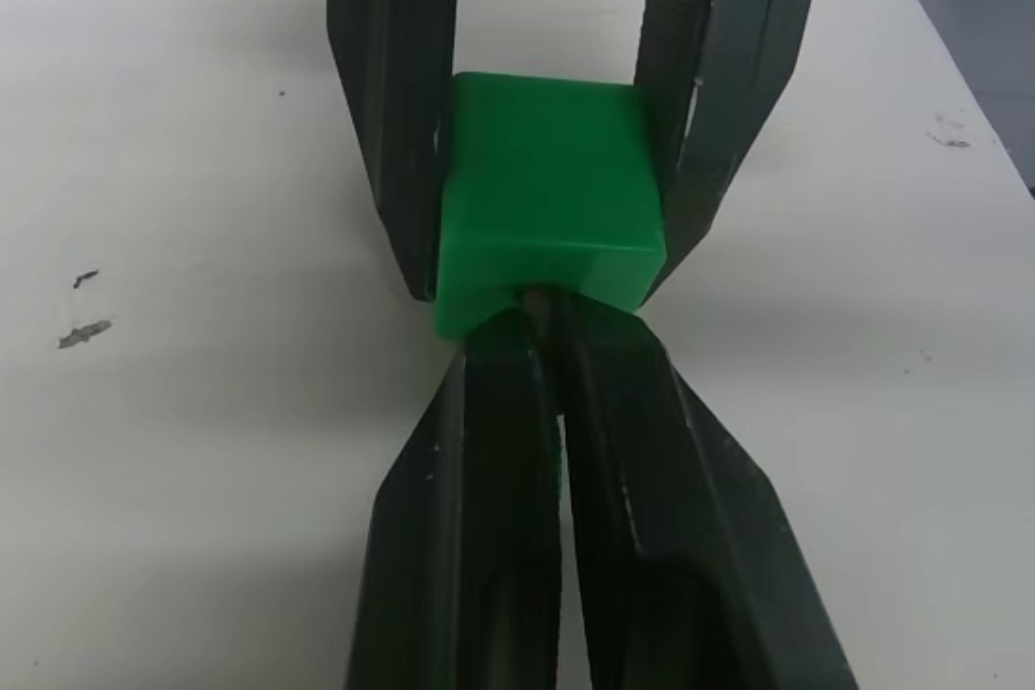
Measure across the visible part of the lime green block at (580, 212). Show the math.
Real size ~ 2.6 cm
Opposite edges: (444, 204), (660, 217)
Apparent size = sqrt((660 - 444)**2 + (217 - 204)**2) = 216 px
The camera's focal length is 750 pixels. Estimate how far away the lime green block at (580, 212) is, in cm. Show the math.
Depth = focal length * real size / apparent size = 750 * 2.6 / 216 = 9.0 cm
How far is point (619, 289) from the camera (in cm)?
9.5
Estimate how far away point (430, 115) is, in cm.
8.7
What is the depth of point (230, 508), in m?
0.10
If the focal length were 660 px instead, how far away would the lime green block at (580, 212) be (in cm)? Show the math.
Depth = focal length * real size / apparent size = 660 * 2.6 / 216 = 7.9 cm
